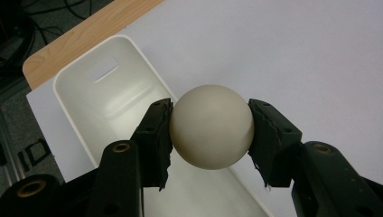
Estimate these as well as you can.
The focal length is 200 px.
Find the distance between the long white bin at column 91, row 96 and the camera. -> Roughly 257 millimetres
Kindly provide the distance between the long white bin at column 91, row 96 and the spot at pixel column 113, row 37. -> Roughly 87 millimetres
Guess how far the spot at pixel column 113, row 37 is from the lens. -> Roughly 215 millimetres
Let me know whether the spot at pixel column 319, row 54 is farther from the camera than 600 millimetres. Answer yes or no. -> No
The spot at pixel column 319, row 12 vs the spot at pixel column 283, row 107: is the first one nearer the camera? Answer yes or no. -> No
Which object lies further away from the lens, the spot at pixel column 127, row 138 or the spot at pixel column 272, row 194? -> The spot at pixel column 127, row 138
How far is the spot at pixel column 127, row 138 away from the spot at pixel column 319, row 54? -> Roughly 300 millimetres
Depth of the spot at pixel column 376, row 124 from the viewer? -> Roughly 242 millimetres
